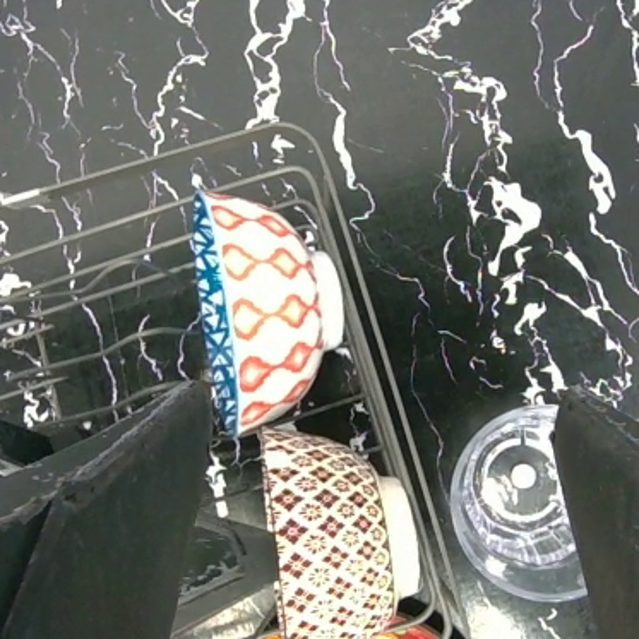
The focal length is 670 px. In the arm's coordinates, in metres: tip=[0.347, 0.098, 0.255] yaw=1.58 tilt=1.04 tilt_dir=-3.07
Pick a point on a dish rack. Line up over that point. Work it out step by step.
Dish rack: at (96, 333)
Going straight down, the gripper lands at: (426, 420)
Error right in the image ≈ -0.201 m
Error up in the image ≈ 0.054 m
Image right, in the arm's axes = (cos(yaw), sin(yaw)) = (cos(1.58), sin(1.58)) = (-0.009, 1.000)
Image up, in the arm's axes = (-sin(yaw), cos(yaw)) = (-1.000, -0.009)
Move = error right × image right + error up × image up = -0.201 × (-0.009, 1.000) + 0.054 × (-1.000, -0.009) = (-0.052, -0.201) m
Target = tip + move = (0.347, 0.098) + (-0.052, -0.201) = (0.295, -0.103) m
Length of the move = √((-0.052)² + (-0.201)²) = 0.208 m
Lined up before the move (within 0.02 m)? 0.208 ≥ 0.02, so no
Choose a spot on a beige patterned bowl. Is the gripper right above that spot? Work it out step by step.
Beige patterned bowl: at (340, 518)
Going straight down, the gripper lands at: (426, 420)
Error right in the image ≈ -0.030 m
Error up in the image ≈ -0.041 m
Image right, in the arm's axes = (cos(yaw), sin(yaw)) = (cos(1.58), sin(1.58)) = (-0.009, 1.000)
Image up, in the arm's axes = (-sin(yaw), cos(yaw)) = (-1.000, -0.009)
Move = error right × image right + error up × image up = -0.030 × (-0.009, 1.000) + (-0.041) × (-1.000, -0.009) = (0.041, -0.030) m
Target = tip + move = (0.347, 0.098) + (0.041, -0.030) = (0.388, 0.068) m
Length of the move = √(0.041² + (-0.030)²) = 0.051 m
Lined up (within 0.02 m)? 0.051 ≥ 0.02, so no
